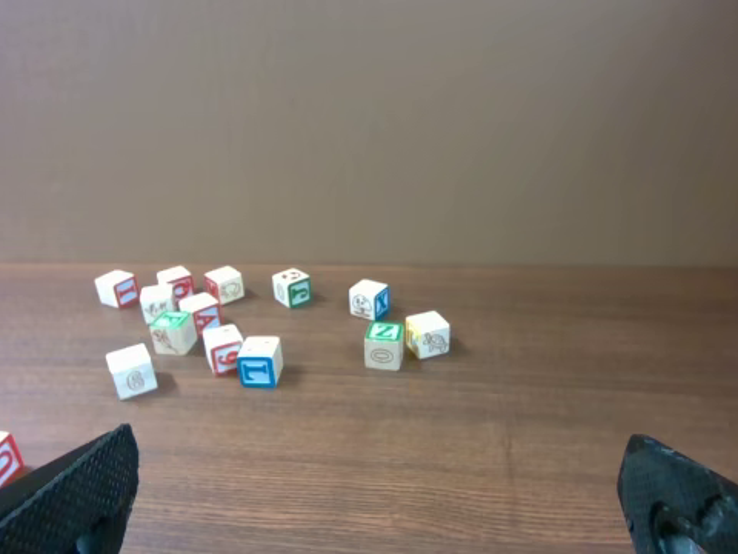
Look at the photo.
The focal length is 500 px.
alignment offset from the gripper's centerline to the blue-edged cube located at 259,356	Left 100 mm / down 158 mm
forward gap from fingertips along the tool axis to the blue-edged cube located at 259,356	271 mm
